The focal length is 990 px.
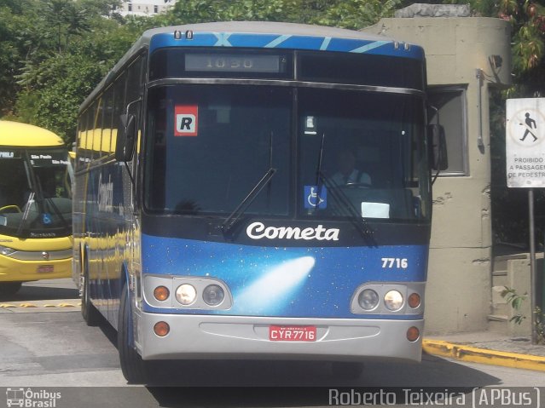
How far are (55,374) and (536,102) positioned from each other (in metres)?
6.21

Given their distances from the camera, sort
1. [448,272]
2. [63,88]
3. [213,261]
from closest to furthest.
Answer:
[213,261]
[448,272]
[63,88]

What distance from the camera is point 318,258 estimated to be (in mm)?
7945

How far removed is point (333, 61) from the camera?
8235 mm

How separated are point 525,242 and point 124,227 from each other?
1233cm

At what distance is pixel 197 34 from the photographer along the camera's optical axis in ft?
26.6

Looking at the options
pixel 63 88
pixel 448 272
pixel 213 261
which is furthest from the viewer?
pixel 63 88

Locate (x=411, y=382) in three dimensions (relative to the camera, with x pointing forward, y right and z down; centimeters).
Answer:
(965, 136, 175)

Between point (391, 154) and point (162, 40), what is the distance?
2.13 meters

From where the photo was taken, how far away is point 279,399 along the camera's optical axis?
874cm

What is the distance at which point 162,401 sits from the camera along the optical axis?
27.7 ft

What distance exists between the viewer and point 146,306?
786 centimetres

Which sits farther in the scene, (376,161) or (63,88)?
(63,88)

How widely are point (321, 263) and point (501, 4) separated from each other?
9648mm

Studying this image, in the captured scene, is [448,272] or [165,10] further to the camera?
[165,10]

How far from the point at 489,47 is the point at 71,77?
19.1 meters

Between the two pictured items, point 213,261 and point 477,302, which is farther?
point 477,302

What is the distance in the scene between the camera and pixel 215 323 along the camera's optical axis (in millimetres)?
7750

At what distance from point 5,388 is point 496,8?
36.0 feet

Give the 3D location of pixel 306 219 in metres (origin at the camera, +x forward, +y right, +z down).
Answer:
(7.93, 0.27, 0.12)

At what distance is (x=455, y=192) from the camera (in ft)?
41.7

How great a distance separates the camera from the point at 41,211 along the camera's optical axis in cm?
1772

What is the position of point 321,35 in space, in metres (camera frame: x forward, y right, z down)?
(8.33, 0.41, -1.43)
